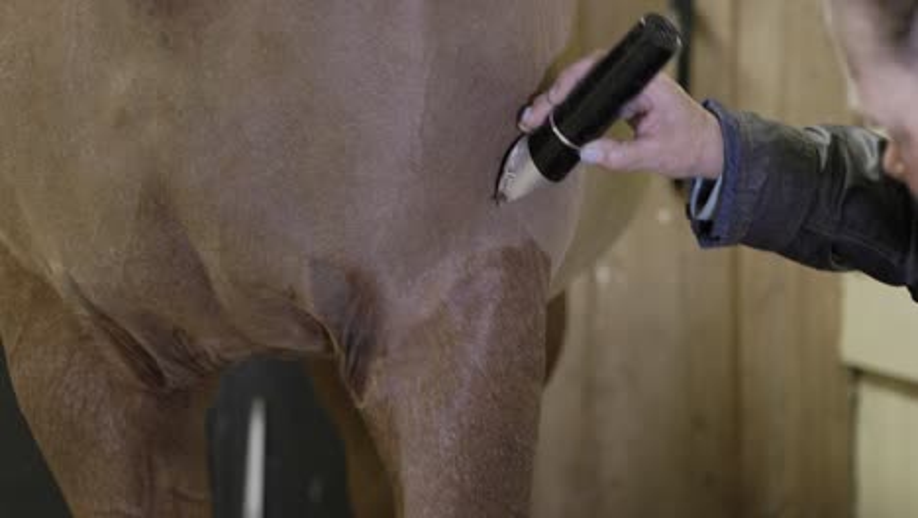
the jacket cuff near (760, 183) camera range:
4.9 feet
the electric hair clipper near (587, 108) z-depth:
4.0 feet
camera-to-spot at pixel (240, 181) distance:
4.0 feet
the spot at pixel (175, 263) depth value:
4.2 feet
